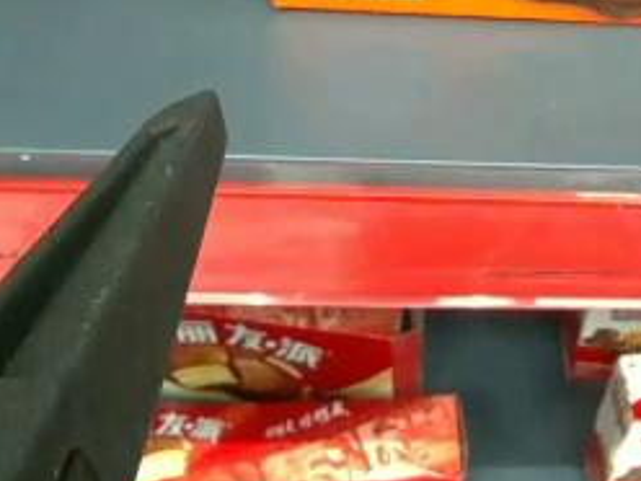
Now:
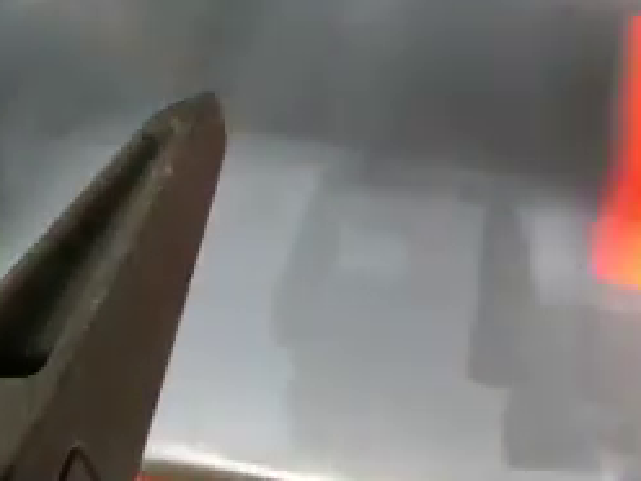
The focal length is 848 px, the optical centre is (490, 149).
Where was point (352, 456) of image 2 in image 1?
[3, 127]
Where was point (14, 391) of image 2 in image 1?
on the gripper
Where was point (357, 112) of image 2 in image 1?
out of view
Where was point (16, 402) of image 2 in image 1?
on the gripper
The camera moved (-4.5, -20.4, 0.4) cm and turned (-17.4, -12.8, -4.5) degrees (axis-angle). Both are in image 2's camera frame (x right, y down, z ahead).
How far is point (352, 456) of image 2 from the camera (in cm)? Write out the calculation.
In image 1: (3, 127)
Lens distortion: small
Without the rotation = (3, 127) rotated by (17.4, 12.8, 4.5) degrees = (223, -157)
Shift in y = -157 − 456 = -613 px
Pixels from centre = -157 − 149 = -306 px
Depth = (focal length × move down − pixels from centre × move ahead) ÷ shift = (848 × (-20.4) − (-306) × 0.4) ÷ (-613) = (-17299.2 − (-122.4)) ÷ (-613) = -17176.8 ÷ (-613) = 28.0 cm
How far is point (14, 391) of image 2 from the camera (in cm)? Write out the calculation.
In image 1: it moves with the camera, so can't triangulate
Depth ≈ 7.2 cm
